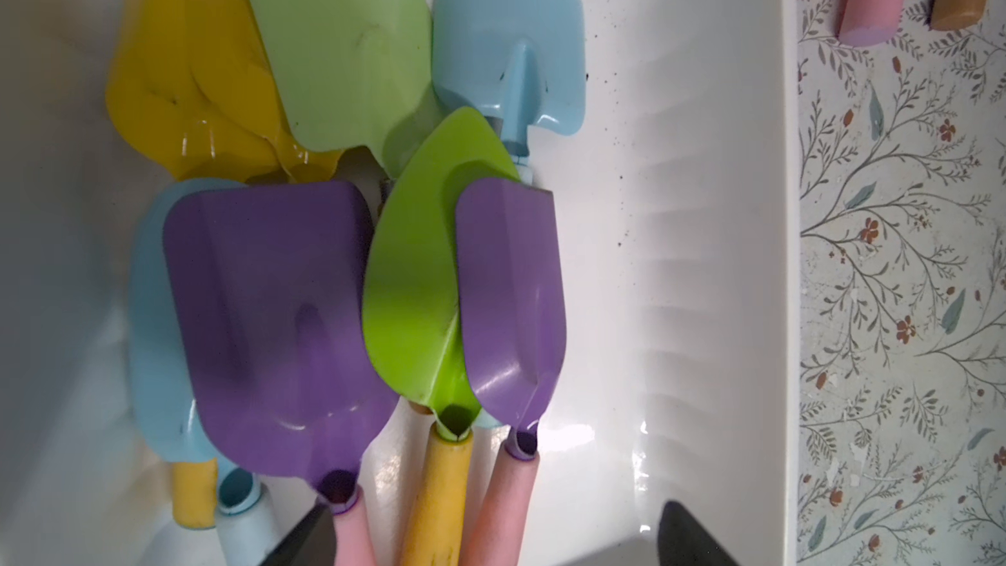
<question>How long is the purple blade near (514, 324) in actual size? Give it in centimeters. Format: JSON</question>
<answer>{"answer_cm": 8.7}</answer>
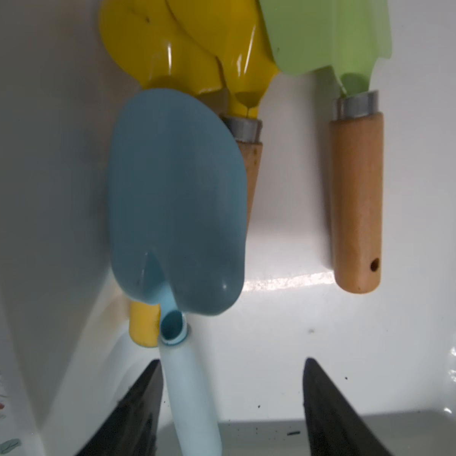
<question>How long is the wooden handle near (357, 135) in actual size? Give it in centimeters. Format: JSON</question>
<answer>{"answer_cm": 7.6}</answer>
